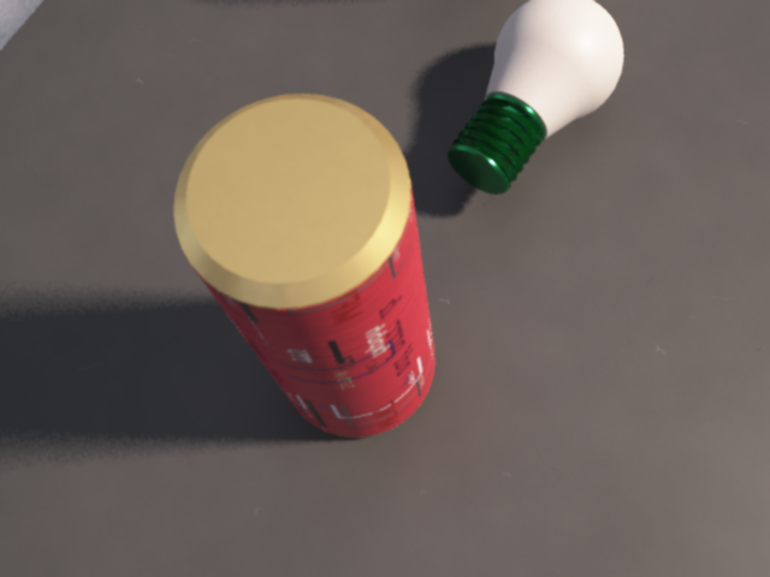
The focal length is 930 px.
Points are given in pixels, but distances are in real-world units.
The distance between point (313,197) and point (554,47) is 5.9 inches.
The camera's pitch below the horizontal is 68 deg.
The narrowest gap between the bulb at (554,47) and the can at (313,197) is 1.9 inches.
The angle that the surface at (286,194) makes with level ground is 0 deg.
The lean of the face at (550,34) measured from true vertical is 72 deg.
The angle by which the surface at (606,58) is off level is 53 deg.
